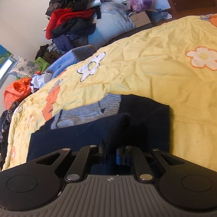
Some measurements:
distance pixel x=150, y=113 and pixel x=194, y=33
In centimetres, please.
approx. 21.2cm
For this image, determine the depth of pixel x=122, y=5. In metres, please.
approx. 1.129m
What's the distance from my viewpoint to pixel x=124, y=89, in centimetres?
approx. 22.3cm
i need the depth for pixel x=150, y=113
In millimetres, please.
approx. 166mm
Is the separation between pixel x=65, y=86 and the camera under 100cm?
yes
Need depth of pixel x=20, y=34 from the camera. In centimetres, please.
approx. 185.6cm
